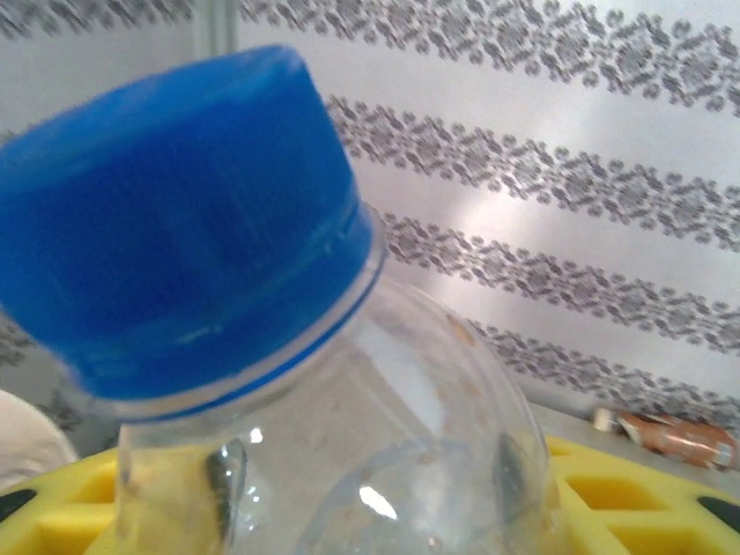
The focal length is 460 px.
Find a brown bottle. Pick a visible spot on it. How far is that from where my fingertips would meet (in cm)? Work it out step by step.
Where the fingertips would meet: at (366, 447), depth ≈ 9.4 cm
Brown bottle: at (671, 437), depth ≈ 60.6 cm
Forward = object depth − fingertip depth = 60.6 − 9.4 = 51.2 cm
Right of the fingertips ≈ 41.5 cm
Down from the fingertips ≈ 17.6 cm
Straight-line distance = √(forward² + right² + down²) = √(51.2² + 41.5² + 17.6²) = 68.2 cm
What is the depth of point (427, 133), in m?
0.546
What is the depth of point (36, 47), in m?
0.357
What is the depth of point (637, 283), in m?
0.562
